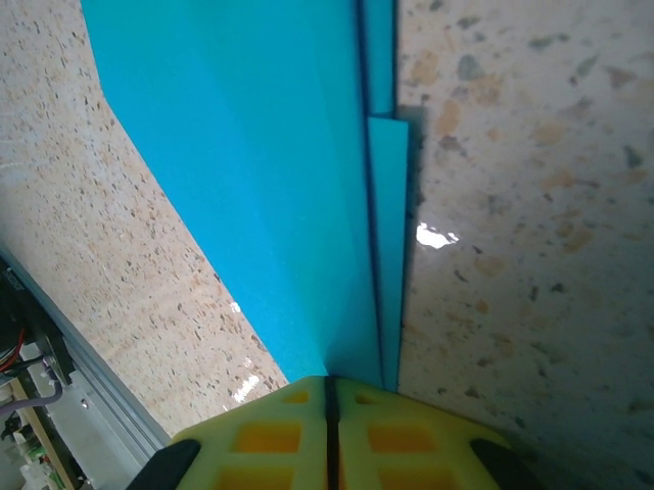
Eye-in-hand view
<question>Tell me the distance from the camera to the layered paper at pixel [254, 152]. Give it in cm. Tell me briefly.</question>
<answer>7.7 centimetres, roughly.</answer>
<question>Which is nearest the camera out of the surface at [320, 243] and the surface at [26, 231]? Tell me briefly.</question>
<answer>the surface at [320, 243]</answer>
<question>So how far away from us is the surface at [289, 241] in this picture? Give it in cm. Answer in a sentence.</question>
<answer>It's about 8.0 centimetres away.</answer>
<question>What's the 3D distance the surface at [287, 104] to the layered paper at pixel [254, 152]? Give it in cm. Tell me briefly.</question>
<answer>Best guess: 1.4 centimetres.</answer>
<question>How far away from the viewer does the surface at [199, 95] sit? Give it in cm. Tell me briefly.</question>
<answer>Depth: 8.3 centimetres.</answer>
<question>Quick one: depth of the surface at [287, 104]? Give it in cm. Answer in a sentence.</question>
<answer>It's about 6.6 centimetres away.</answer>
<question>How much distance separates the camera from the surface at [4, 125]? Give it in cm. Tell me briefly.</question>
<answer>Close to 20.9 centimetres.</answer>
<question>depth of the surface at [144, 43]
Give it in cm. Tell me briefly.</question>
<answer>Estimated at 9.1 centimetres.</answer>
